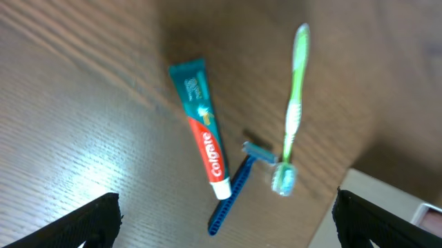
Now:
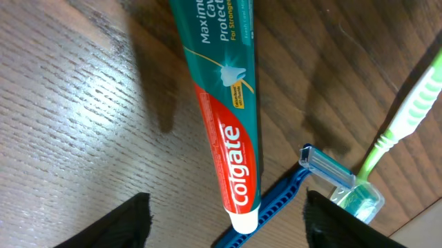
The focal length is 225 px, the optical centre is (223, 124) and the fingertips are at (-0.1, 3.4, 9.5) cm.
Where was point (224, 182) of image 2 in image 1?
[207, 163]
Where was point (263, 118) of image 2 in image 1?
[222, 132]
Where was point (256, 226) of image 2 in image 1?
[230, 194]
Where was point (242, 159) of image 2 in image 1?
[214, 148]
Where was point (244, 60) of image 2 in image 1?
[207, 104]
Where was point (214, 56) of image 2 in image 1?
[194, 104]
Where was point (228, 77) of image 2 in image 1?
[201, 112]
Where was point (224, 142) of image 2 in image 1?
[203, 141]
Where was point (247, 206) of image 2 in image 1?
[221, 176]
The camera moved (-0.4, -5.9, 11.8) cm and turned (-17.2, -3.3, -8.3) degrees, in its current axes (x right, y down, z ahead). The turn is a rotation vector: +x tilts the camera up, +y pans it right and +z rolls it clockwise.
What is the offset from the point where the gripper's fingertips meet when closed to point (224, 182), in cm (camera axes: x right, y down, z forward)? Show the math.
Match in image 1: (207, 163)
Lens distortion: small
Corrected for the turn = (207, 163) rotated by (17.2, 3.3, 8.3) degrees = (220, 93)
Shift in y = 93 - 182 = -89 px
Pixels from centre = 93 - 124 = -31 px
Depth = (focal length * move down - pixels from centre * move ahead) / shift = (225 * (-5.9) - (-31) * 11.8) / (-89) = (-1327.5 - (-365.8)) / (-89) = -961.7 / (-89) = 10.8 cm
Right of the camera = (x - centre x) * depth / focal length = (224 - 223) * 10.8 / 225 = 0.0 cm
Down from the camera = (y - centre y) * depth / focal length = (182 - 124) * 10.8 / 225 = 2.8 cm
From the fingertips = (right, down, depth) - fingertips = (0.0, 2.8, 10.8) - (-0.1, 3.4, 9.5) = (0.1, -0.6, 1.3) cm
Between the fingers? maybe
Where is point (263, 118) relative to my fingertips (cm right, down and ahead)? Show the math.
Match in image 1: (222, 132)
Lens distortion: small
Corrected for the turn = (222, 132) rotated by (17.2, 3.3, 8.3) degrees = (239, 64)
Shift in y = 64 - 118 = -54 px
Pixels from centre = 64 - 124 = -60 px
Depth = (focal length * move down - pixels from centre * move ahead) / shift = (225 * (-5.9) - (-60) * 11.8) / (-54) = (-1327.5 - (-708)) / (-54) = -619.5 / (-54) = 11.5 cm
Right of the camera = (x - centre x) * depth / focal length = (263 - 223) * 11.5 / 225 = 2.0 cm
Down from the camera = (y - centre y) * depth / focal length = (118 - 124) * 11.5 / 225 = -0.3 cm
From the fingertips = (right, down, depth) - fingertips = (2.0, -0.3, 11.5) - (-0.1, 3.4, 9.5) = (2.1, -3.7, 2.0) cm
Between the fingers? no
